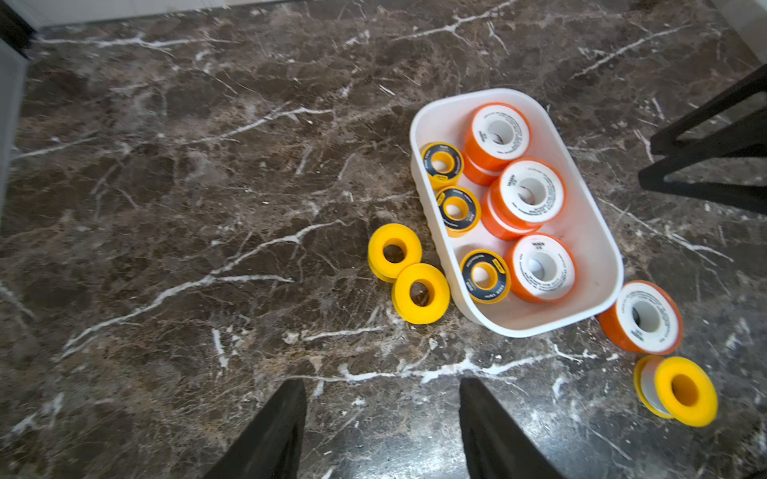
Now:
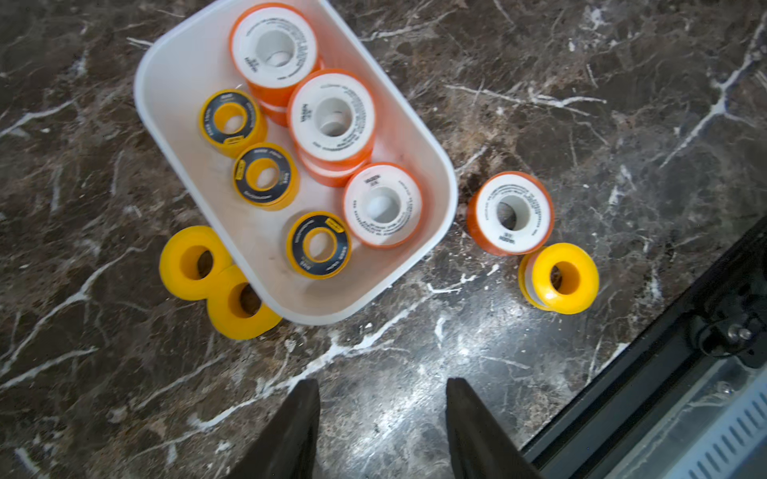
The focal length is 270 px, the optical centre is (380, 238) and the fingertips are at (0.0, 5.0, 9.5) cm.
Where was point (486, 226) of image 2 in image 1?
[622, 318]
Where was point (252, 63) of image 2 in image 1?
[483, 135]
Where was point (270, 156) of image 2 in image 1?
[463, 198]
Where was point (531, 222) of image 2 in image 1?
[659, 331]
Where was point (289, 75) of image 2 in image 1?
[505, 152]
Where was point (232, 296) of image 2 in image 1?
[410, 286]
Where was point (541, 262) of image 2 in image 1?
[665, 366]
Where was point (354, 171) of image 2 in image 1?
[527, 233]
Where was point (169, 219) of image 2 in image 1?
[371, 211]
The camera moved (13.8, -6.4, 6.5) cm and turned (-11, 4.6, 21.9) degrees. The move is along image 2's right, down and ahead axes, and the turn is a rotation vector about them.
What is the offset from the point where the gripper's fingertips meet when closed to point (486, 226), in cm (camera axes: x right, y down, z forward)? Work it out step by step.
In image 1: (622, 318)
Lens distortion: small
With the camera's turn undone = (622, 318) rotated by (11, -4.6, -21.9) degrees = (586, 178)
Disparity in x = 586 - 486 = 100 px
Pixels from centre = 586 - 380 = 206 px
Depth = (focal length * move right - pixels from centre * move ahead) / disparity = (270 * 13.8 - 206 * 6.5) / 100 = (3726 - 1339) / 100 = 2387 / 100 = 23.9 cm
Right of the camera = (x - centre x) * depth / focal length = (486 - 380) * 23.9 / 270 = 9.4 cm
Down from the camera = (y - centre y) * depth / focal length = (226 - 238) * 23.9 / 270 = -1.1 cm
From the fingertips = (right, down, depth) - fingertips = (9.4, -1.1, 23.9) - (0.0, 5.0, 9.5) = (9.4, -6.1, 14.4) cm
Would closing now pinch that exact spot? no
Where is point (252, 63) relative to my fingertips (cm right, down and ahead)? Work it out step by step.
In image 1: (483, 135)
Lens distortion: small
With the camera's turn undone = (483, 135) rotated by (11, -4.6, -21.9) degrees = (410, 43)
Disparity in x = 410 - 252 = 158 px
Pixels from centre = 410 - 380 = 30 px
Depth = (focal length * move right - pixels from centre * move ahead) / disparity = (270 * 13.8 - 30 * 6.5) / 158 = (3726 - 195) / 158 = 3531 / 158 = 22.3 cm
Right of the camera ≈ -10.6 cm
Down from the camera ≈ -13.6 cm
From the fingertips = (right, down, depth) - fingertips = (-10.6, -13.6, 22.3) - (0.0, 5.0, 9.5) = (-10.6, -18.6, 12.8) cm
Would closing now pinch that exact spot? no
